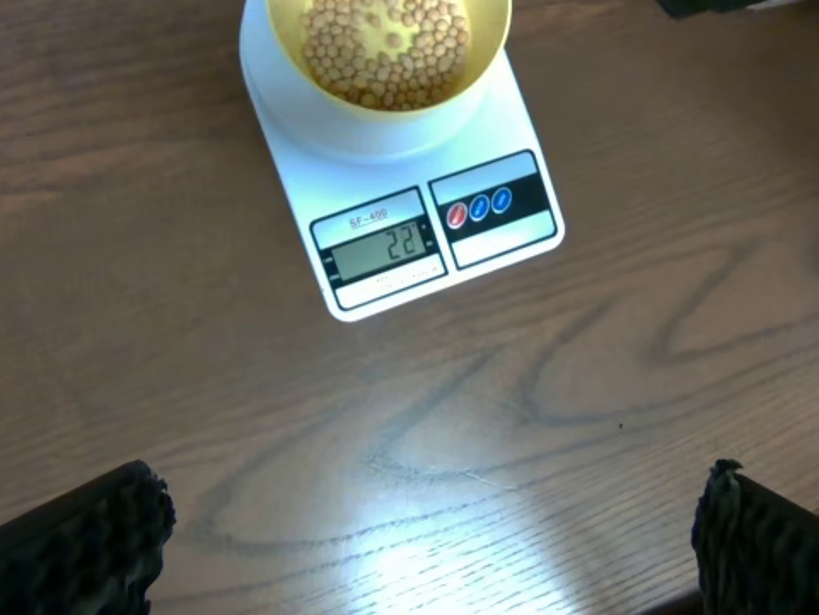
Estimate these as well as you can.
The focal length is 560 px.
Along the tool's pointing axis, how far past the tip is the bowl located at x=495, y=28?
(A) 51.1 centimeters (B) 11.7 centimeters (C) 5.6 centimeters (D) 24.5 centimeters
(D) 24.5 centimeters
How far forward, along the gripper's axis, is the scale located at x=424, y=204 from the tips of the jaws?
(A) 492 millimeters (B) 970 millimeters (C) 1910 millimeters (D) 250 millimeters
(D) 250 millimeters
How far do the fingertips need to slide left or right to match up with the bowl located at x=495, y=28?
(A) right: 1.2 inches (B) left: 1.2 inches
(A) right: 1.2 inches
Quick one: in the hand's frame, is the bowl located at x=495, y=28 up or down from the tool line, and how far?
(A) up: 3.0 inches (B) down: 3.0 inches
(A) up: 3.0 inches
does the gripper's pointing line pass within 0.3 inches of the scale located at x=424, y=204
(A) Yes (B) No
(B) No
